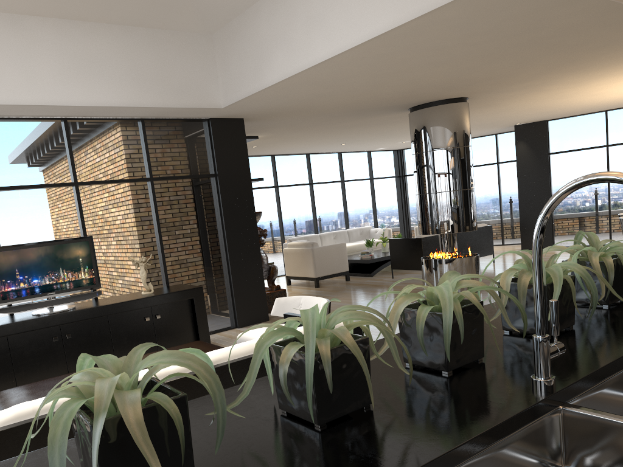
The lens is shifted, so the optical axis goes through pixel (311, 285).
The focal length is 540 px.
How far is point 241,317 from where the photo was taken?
23.6 ft

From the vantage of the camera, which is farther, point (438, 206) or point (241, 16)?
point (438, 206)

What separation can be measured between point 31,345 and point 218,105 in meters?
3.29

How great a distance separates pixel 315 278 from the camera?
9.91 m

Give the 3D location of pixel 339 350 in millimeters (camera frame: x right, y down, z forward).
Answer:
(53, 126, 1031)

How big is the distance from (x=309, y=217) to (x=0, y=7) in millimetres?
8463

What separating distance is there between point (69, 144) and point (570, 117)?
9.78 meters

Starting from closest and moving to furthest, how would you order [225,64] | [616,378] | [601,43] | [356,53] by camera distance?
[616,378], [356,53], [601,43], [225,64]

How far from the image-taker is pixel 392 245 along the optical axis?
389 inches

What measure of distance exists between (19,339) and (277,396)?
480 centimetres

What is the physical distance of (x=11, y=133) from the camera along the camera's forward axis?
557cm

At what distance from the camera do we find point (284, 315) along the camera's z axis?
3.88 meters

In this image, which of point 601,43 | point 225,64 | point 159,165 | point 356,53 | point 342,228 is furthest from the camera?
point 342,228

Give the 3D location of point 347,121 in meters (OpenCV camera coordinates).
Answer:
(0.56, -2.55, 8.36)

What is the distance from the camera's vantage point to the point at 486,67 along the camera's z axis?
5.69m

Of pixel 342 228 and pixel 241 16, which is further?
pixel 342 228

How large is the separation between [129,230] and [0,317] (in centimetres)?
167

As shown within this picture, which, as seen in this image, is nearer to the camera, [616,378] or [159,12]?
[616,378]

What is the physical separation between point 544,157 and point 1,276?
34.4 feet

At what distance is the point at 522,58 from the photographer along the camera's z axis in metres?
5.47

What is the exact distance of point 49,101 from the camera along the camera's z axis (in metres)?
5.18

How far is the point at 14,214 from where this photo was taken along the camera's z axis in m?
5.63

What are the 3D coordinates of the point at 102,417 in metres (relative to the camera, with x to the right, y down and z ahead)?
(-0.29, 0.18, 0.75)
